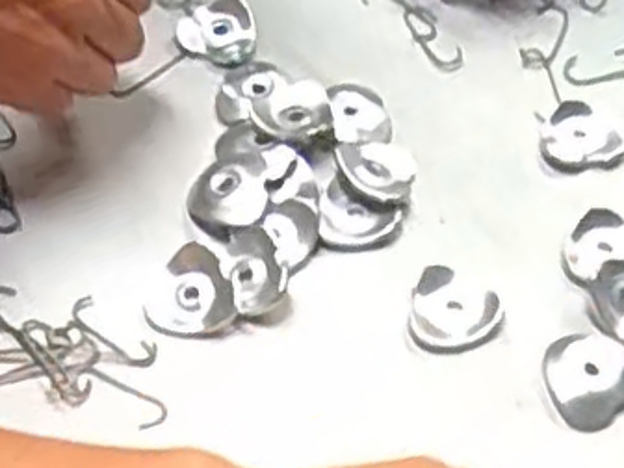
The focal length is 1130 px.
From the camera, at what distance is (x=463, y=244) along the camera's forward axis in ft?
1.472

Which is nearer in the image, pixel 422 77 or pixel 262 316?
pixel 262 316

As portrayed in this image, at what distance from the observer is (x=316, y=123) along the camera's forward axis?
1.542ft

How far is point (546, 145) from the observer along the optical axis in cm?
48.3

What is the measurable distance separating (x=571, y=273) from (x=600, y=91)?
0.106 meters

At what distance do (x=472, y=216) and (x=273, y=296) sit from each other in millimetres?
91

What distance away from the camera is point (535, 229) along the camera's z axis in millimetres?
452

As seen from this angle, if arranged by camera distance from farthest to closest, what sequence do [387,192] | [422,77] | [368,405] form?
[422,77], [387,192], [368,405]

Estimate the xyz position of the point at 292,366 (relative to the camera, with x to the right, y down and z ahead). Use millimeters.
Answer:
(-7, 49, 416)

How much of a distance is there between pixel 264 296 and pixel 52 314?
8.0 cm

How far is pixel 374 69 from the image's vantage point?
0.513 meters

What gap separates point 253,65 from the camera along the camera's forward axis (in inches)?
19.92

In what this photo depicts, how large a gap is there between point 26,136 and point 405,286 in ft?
0.574

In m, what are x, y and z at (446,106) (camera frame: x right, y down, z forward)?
(0.060, -0.057, 0.503)

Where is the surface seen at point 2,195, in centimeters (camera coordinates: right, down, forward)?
(-12.7, -1.6, 46.3)

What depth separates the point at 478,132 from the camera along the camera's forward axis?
1.607 ft

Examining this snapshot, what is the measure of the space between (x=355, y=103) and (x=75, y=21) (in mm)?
138

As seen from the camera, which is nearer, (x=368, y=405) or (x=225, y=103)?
(x=368, y=405)

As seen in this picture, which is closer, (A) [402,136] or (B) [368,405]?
(B) [368,405]

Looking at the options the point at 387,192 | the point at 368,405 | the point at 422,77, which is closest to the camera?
the point at 368,405

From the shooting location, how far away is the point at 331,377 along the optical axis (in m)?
0.412

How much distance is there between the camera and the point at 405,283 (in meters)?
0.435

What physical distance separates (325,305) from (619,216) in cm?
12.6
